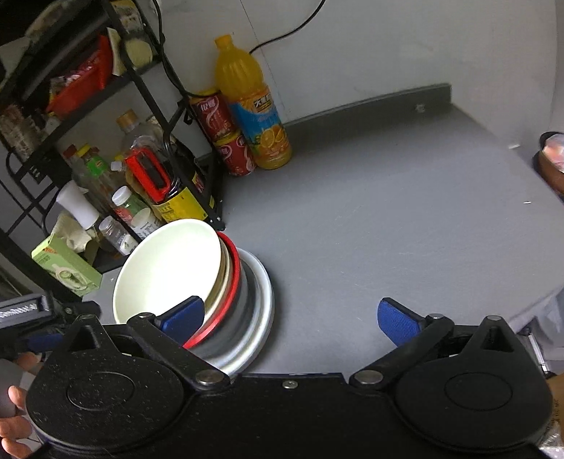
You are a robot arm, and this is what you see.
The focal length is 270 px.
sensor-to-point at <100, 177> distance - 423 millimetres
closer to camera (the point at <361, 36> vs the point at <309, 330>) - the point at <309, 330>
the point at <464, 173> distance to camera - 366 millimetres
shallower of the point at <168, 318> and the point at <314, 232> - the point at <168, 318>
camera range to the point at <173, 366> - 59 millimetres
Distance (the point at <309, 330>, the point at <361, 36>) - 532 millimetres
